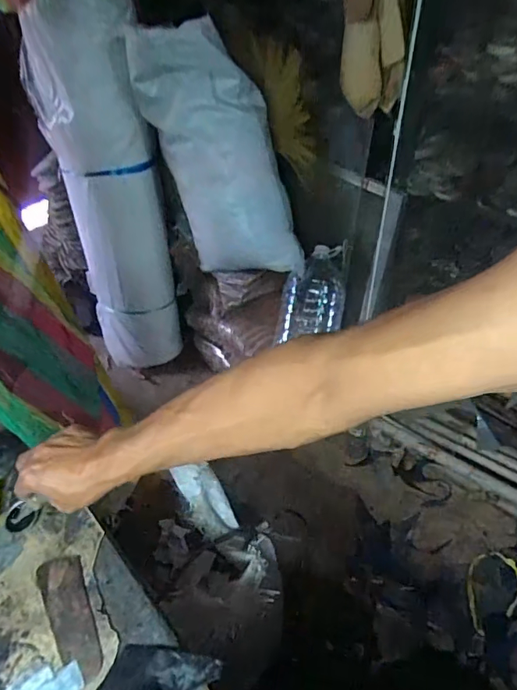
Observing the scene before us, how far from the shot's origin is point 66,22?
1234mm

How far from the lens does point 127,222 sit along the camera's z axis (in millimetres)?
1607

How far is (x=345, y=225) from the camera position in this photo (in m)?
1.557

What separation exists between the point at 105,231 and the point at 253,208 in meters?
0.509

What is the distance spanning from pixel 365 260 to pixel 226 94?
62.6 cm

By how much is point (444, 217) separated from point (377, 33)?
46.2cm

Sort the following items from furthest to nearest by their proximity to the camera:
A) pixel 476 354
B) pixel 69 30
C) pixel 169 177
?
1. pixel 169 177
2. pixel 69 30
3. pixel 476 354

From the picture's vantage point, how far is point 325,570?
4.121ft

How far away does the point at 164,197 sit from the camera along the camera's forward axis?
1611 mm

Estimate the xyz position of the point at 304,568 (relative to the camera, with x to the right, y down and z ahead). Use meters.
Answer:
(0.126, 0.610, 1.251)

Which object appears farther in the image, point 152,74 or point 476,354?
point 152,74

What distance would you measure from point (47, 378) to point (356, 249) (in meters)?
1.145

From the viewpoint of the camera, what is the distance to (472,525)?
1314 millimetres

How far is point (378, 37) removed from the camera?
1.129 meters

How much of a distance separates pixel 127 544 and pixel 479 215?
1.162 metres

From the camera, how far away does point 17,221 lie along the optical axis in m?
0.749

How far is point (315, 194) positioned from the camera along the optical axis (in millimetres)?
1547

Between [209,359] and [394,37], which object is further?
[209,359]

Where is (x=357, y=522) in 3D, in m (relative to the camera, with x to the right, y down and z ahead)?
(0.295, 0.528, 1.365)

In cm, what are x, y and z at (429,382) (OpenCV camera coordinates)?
(10.0, 2.2, 27.3)

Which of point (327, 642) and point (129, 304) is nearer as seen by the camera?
point (327, 642)

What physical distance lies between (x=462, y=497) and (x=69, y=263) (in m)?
1.859

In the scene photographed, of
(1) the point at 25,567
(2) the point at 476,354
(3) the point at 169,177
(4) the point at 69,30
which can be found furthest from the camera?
(3) the point at 169,177
